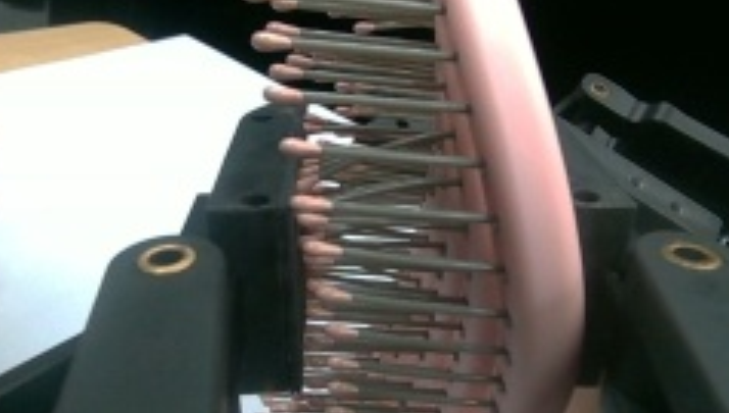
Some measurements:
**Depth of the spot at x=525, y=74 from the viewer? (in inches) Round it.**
around 3 in

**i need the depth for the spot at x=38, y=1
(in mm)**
around 2305 mm

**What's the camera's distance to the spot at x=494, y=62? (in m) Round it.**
around 0.08 m

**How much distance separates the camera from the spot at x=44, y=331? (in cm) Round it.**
around 29 cm

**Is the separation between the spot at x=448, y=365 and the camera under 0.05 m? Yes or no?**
no

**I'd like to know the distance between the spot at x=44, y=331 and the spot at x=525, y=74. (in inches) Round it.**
around 11 in

